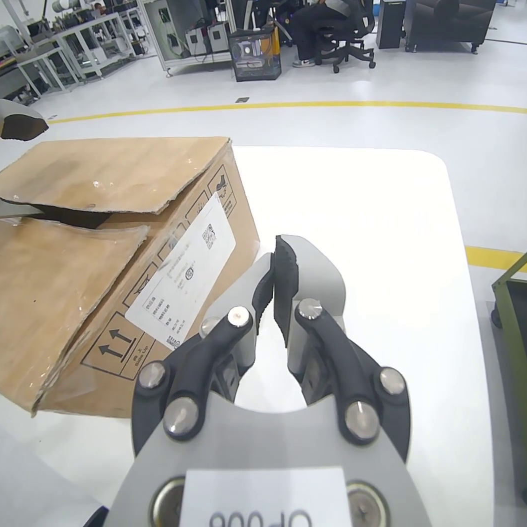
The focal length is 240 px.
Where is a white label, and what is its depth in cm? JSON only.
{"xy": [186, 280], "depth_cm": 20.1}
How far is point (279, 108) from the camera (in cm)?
199.9
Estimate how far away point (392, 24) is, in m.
2.45
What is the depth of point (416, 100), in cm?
180.0
